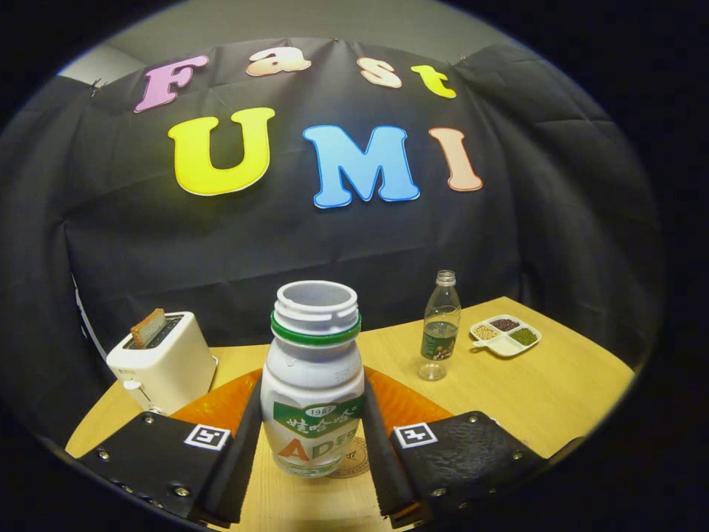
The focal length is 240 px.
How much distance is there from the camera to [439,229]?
77.8 cm

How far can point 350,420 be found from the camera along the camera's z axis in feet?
0.343

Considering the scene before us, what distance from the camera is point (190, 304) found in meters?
0.557

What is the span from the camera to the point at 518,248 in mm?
948

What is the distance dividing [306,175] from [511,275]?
3.208 feet

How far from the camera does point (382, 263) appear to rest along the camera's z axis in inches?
28.57

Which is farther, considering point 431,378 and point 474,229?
point 474,229

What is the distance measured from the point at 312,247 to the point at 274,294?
0.183m

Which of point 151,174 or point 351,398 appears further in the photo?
point 151,174

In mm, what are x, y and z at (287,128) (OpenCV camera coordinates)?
(-174, -463, 581)

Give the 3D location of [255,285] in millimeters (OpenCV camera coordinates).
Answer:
(-267, 60, 613)

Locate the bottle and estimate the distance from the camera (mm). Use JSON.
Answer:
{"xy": [313, 384], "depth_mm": 93}

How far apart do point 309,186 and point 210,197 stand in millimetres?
271

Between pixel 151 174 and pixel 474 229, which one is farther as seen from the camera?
pixel 474 229

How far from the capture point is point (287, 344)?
0.096 meters

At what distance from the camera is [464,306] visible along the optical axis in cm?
86.9

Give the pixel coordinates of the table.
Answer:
[545, 391]

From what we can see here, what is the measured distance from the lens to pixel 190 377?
0.301 metres

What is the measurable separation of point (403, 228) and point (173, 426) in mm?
746
